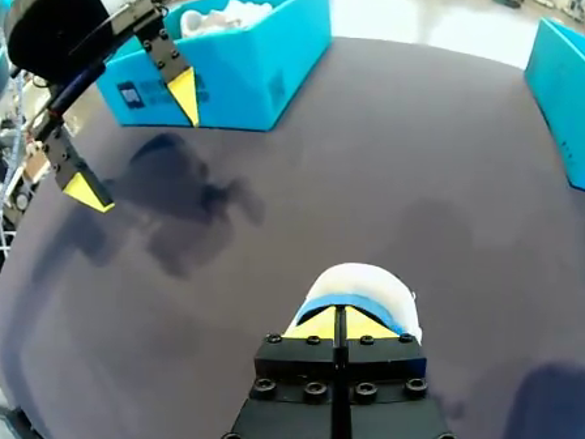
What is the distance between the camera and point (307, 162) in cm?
30.6

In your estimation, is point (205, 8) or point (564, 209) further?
point (205, 8)

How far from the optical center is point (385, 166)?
0.924 feet

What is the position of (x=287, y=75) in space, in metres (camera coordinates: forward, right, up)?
(0.341, -0.013, 0.196)

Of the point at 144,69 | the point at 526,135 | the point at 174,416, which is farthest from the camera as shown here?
the point at 144,69

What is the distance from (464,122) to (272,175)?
0.261m

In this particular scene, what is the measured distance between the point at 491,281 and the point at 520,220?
84mm

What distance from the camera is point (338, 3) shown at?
2.988m

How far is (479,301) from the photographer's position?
0.620ft

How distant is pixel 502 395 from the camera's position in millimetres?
141

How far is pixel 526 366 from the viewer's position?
0.476ft

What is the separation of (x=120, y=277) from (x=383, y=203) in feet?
1.012

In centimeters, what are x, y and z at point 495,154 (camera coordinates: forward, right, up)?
(26.1, 24.4, 7.9)

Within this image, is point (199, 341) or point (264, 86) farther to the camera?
point (264, 86)

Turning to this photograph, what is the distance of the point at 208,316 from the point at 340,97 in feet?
1.065

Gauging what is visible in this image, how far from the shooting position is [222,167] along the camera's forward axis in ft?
1.075

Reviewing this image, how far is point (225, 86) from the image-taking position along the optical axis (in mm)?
304

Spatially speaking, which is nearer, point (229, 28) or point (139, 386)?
point (139, 386)

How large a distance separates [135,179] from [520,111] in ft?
1.956

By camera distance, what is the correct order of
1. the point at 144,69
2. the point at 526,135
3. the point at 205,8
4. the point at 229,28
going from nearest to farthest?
the point at 526,135 < the point at 144,69 < the point at 229,28 < the point at 205,8

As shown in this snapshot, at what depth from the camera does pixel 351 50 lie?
1.445 feet

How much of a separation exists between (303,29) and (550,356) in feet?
1.661

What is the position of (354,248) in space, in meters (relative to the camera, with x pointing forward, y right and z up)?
(0.241, 0.055, -0.027)
